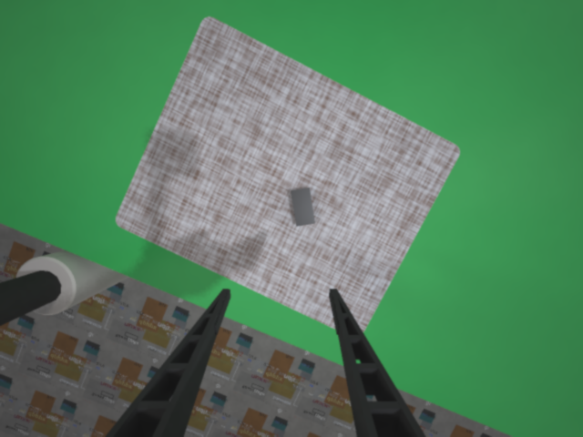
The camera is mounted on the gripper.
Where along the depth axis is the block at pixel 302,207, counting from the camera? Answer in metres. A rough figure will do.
0.38 m
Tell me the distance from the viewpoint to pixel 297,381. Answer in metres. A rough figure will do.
1.43 m
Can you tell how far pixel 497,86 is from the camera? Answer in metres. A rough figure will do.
0.39 m
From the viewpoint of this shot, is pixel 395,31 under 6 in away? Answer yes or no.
no
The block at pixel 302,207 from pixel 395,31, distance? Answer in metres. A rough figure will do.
0.29 m
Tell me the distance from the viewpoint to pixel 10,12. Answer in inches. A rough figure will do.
15 in
